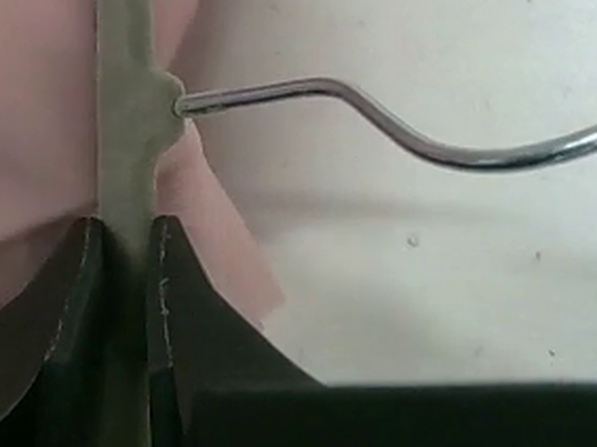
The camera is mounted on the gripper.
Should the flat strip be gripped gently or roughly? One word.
Gently
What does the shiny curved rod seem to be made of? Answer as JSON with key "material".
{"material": "metal"}
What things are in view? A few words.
Grey-green strip, bent rod, pink sheet, dark gripper jaws, pale surface
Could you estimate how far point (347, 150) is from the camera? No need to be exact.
243 mm.
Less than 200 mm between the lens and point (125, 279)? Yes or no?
Yes.
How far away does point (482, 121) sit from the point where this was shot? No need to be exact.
226 mm.
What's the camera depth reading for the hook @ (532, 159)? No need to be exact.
221 mm.
